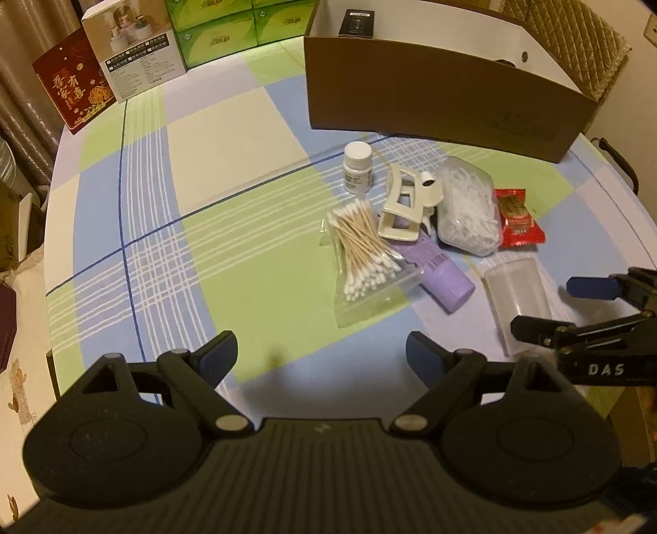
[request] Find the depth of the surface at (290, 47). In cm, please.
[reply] 43.2
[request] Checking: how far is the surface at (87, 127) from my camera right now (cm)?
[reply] 36.7
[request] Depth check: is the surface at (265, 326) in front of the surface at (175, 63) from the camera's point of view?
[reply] Yes
